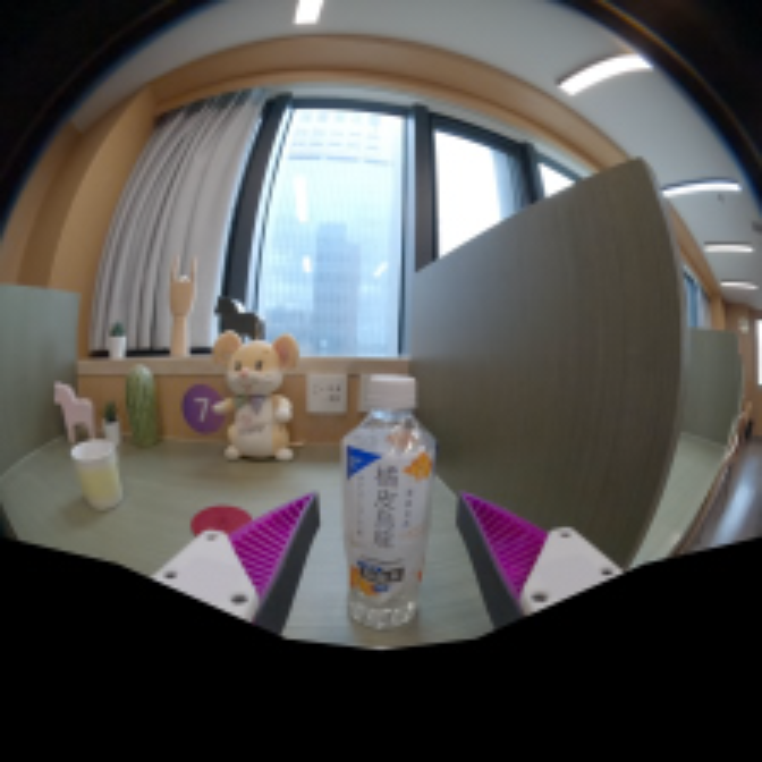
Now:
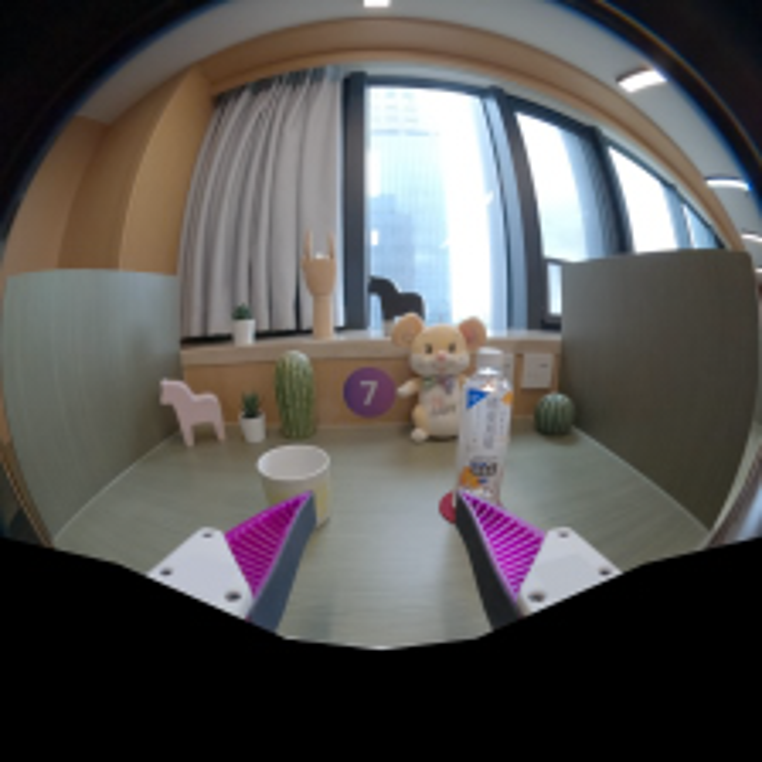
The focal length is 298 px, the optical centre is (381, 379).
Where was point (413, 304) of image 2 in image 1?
[248, 324]
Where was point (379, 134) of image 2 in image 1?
[294, 158]
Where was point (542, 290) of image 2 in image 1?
hidden
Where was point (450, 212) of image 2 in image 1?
[345, 235]
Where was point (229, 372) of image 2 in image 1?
[105, 382]
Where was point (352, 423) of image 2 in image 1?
[191, 438]
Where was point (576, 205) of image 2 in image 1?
[490, 225]
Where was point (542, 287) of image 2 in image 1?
hidden
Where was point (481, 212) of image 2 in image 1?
[378, 234]
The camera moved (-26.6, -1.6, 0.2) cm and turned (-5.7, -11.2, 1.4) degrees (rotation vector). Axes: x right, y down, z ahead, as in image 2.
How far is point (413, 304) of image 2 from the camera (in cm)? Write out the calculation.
Match in image 1: (248, 324)
Lens distortion: too large to triangulate
Estimated depth ~ 69.5 cm
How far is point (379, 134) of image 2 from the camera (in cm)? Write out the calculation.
Match in image 1: (294, 158)
Lens distortion: too large to triangulate
Estimated depth ~ 107.8 cm
